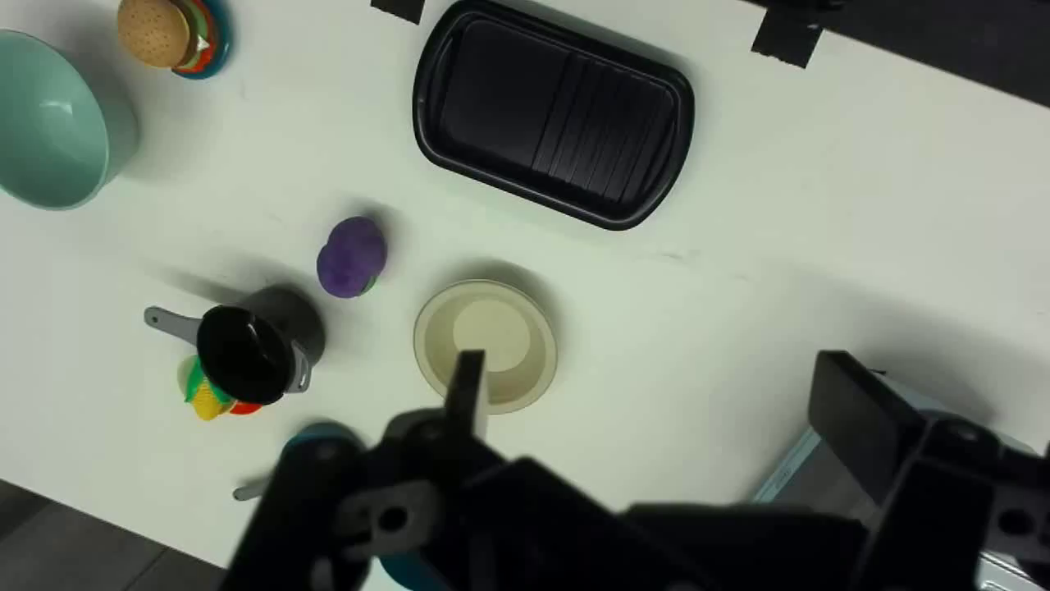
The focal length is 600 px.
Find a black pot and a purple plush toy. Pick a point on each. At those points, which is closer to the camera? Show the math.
Black pot: at (258, 349), depth: about 66.3 cm
Purple plush toy: at (353, 256), depth: about 59.1 cm
Depths: 59.1 < 66.3
Answer: purple plush toy
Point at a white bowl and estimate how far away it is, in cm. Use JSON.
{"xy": [496, 332], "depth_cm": 66.7}
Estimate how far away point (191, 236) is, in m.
0.695
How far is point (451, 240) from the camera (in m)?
0.641
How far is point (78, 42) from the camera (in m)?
0.625
